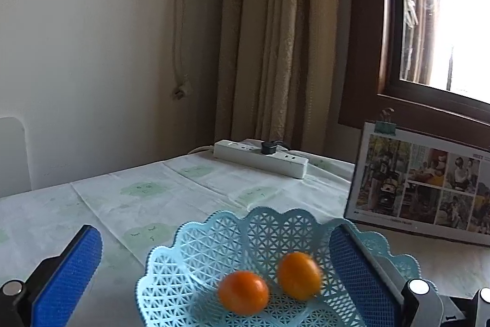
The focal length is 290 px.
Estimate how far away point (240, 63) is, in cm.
86.0
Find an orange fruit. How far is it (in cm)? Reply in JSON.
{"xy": [243, 291], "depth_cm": 18.5}
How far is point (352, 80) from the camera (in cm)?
79.0
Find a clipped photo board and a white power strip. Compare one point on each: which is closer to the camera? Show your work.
Clipped photo board: at (415, 182), depth: about 32.8 cm
White power strip: at (281, 163), depth: about 51.6 cm
Depths: 32.8 < 51.6
Closer to the camera: clipped photo board
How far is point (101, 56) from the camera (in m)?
0.666
